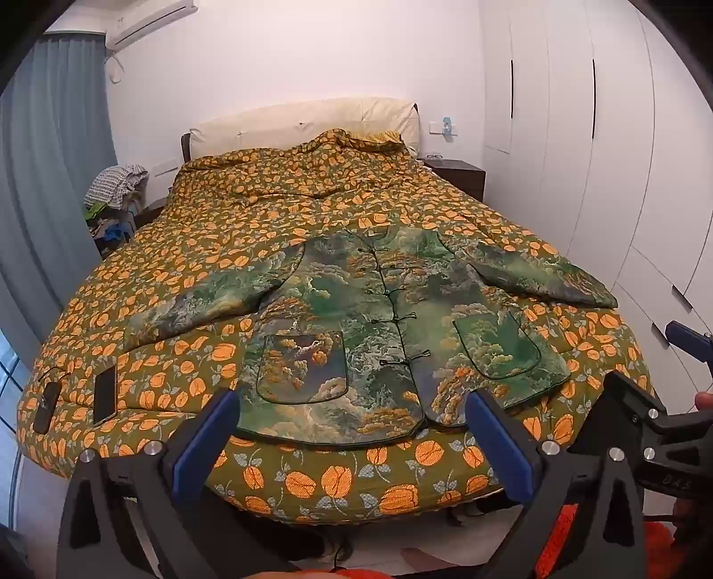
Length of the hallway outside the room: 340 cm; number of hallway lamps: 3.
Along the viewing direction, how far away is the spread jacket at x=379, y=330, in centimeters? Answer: About 48.9 centimetres
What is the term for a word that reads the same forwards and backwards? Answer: Such a word is called a palindrome.
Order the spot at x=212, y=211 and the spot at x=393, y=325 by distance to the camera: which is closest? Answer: The spot at x=393, y=325
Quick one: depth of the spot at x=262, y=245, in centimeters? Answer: About 79.6 centimetres
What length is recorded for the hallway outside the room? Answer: 340 cm
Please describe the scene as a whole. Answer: A green jacket with a landscape-like pattern is spread open on a bed whose cover bears an orange and green plant print. The bedroom has white walls, tall white cupboards on the right and a blue-grey curtain on the left. Dark gripper parts with blue pads extend into the foreground.
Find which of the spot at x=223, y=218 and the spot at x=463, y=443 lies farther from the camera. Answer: The spot at x=223, y=218
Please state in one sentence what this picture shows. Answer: The picture shows a patterned jacket laid out on a bed in a bedroom, with dark gripper parts visible at the bottom edge.
